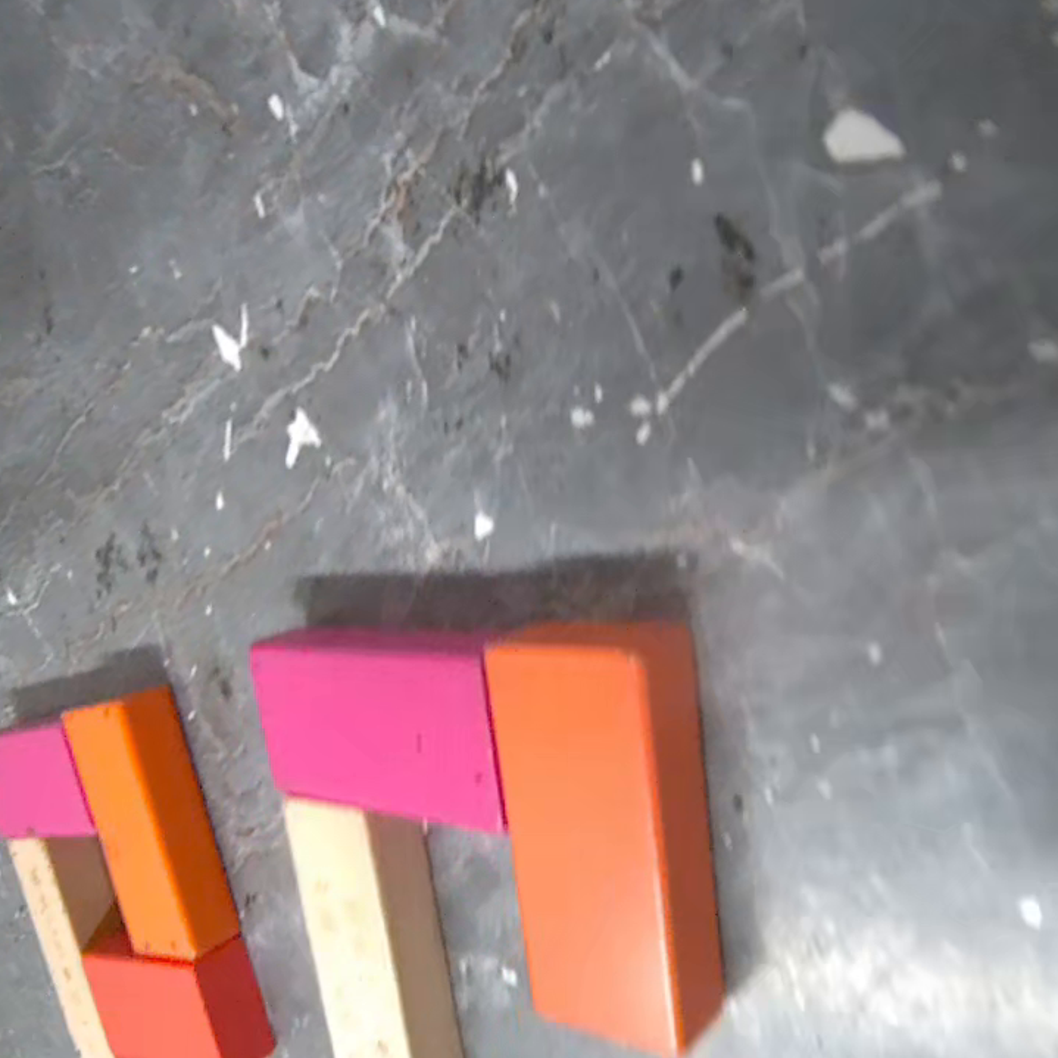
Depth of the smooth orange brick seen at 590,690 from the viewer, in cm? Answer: 14.4 centimeters
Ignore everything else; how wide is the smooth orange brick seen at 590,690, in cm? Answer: 3.2 centimeters
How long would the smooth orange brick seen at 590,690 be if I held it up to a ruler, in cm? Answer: 6.3 centimeters
